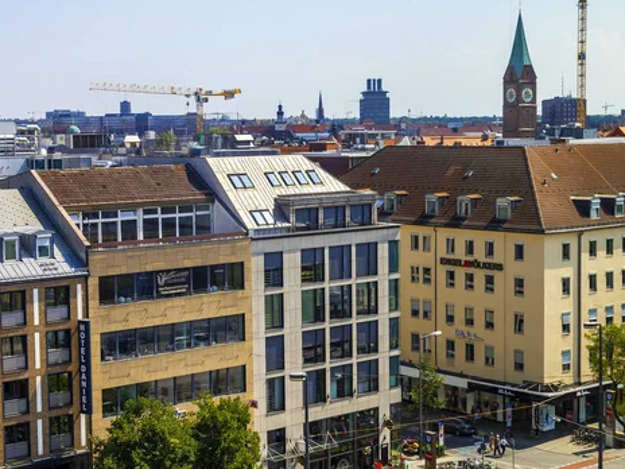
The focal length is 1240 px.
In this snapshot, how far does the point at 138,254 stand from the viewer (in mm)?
66094

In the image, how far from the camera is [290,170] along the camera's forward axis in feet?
262

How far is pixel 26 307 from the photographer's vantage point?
2440 inches

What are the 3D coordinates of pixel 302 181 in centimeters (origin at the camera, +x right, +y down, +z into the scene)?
(-65, -342, 7985)

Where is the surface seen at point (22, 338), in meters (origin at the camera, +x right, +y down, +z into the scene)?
(-14.47, 5.20, 62.02)

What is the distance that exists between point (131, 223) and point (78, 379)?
36.0 ft

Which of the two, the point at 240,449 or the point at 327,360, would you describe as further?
the point at 327,360

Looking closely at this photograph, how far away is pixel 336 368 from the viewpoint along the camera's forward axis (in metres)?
75.5

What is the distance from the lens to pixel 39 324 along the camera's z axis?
6248 cm

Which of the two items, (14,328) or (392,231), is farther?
(392,231)

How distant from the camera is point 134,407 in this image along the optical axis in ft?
201

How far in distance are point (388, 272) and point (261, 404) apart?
40.5 ft

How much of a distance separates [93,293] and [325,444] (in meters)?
18.8

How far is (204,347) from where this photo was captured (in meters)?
69.3

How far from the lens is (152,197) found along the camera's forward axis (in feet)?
238

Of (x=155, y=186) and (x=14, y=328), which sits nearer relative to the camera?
(x=14, y=328)

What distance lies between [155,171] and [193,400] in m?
14.9

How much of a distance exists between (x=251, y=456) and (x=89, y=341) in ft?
33.3

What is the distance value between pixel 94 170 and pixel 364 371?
20.6m

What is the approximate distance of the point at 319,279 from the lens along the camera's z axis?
7453cm

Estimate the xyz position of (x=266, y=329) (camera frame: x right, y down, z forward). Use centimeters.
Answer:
(-270, 551, 7212)
